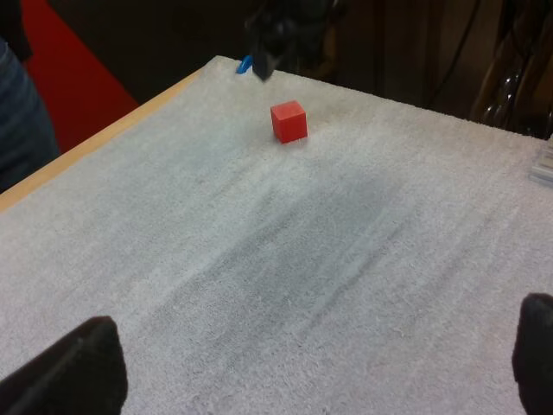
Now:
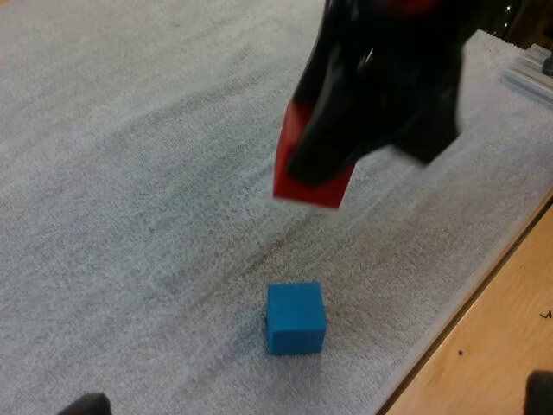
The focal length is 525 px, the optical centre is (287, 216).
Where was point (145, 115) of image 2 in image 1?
[185, 281]
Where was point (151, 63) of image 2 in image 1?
[182, 225]
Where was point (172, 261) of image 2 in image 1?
out of view
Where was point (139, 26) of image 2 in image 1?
[165, 190]
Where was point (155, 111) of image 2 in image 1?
[193, 275]
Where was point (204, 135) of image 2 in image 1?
[246, 292]
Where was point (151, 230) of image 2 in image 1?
[211, 412]
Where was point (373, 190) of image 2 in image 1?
[431, 322]
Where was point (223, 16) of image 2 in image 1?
[242, 164]
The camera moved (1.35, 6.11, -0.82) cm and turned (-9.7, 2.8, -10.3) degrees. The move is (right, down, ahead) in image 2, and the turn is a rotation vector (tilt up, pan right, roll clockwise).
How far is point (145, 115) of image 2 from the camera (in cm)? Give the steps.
Match in image 1: (185, 281)
Lens distortion: small
With the camera's turn undone = (185, 281) rotated by (9.7, -2.8, 10.3) degrees = (157, 171)
Parallax in y = 171 - 115 = 56 px
Pixels from centre = 171 - 216 = -45 px
Depth = (focal length · move down - pixels from centre · move ahead) / parallax = (525 · 6.11 - (-45) · (-0.82)) / 56 = (3207.75 - 36.9) / 56 = 3170.85 / 56 = 56.6 cm
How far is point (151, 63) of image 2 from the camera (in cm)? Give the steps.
Match in image 1: (182, 225)
Lens distortion: small
With the camera's turn undone = (182, 225) rotated by (9.7, -2.8, 10.3) degrees = (162, 114)
Parallax in y = 114 - 63 = 51 px
Pixels from centre = 114 - 216 = -102 px
Depth = (focal length · move down - pixels from centre · move ahead) / parallax = (525 · 6.11 - (-102) · (-0.82)) / 51 = (3207.75 - 83.64) / 51 = 3124.11 / 51 = 61.3 cm
